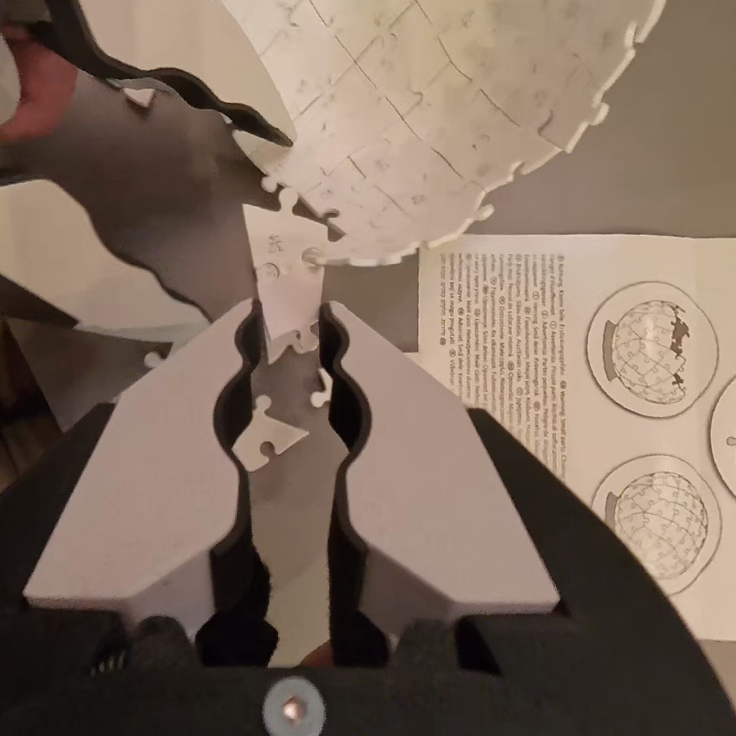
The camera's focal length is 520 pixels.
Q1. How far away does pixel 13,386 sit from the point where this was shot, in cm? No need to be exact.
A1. 24 cm

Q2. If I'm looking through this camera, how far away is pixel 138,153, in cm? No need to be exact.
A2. 19 cm

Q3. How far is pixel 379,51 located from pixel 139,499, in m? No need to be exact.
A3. 0.18 m

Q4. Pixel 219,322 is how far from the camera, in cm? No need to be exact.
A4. 11 cm

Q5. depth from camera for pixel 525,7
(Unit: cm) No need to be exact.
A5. 16 cm

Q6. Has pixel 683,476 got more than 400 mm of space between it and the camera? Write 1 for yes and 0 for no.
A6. 0

